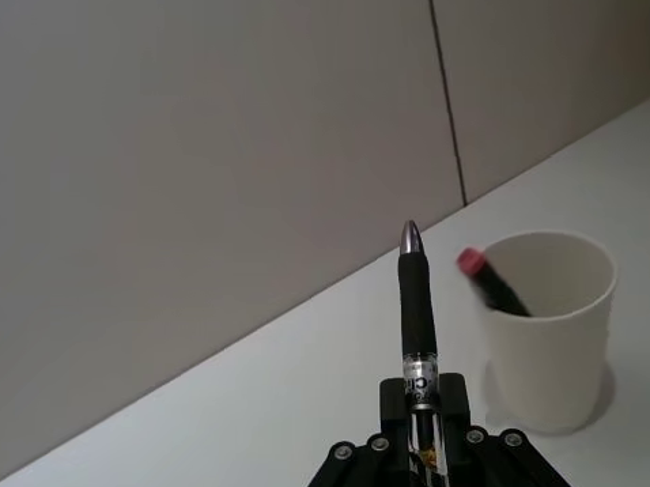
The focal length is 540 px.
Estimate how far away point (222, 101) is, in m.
0.42
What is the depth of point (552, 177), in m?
0.63
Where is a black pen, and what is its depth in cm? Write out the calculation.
Position in the image: (418, 320)
Edges: (403, 358), (436, 356)
Apparent size = √((436 - 403)² + (358 - 356)²) = 33 px
True size ≈ 1.1 cm
Depth = focal length · true size / apparent size = 540 · 1.1 / 33 = 18.0 cm
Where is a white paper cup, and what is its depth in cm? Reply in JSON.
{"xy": [548, 354], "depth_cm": 29.3}
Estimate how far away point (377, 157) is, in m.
0.53
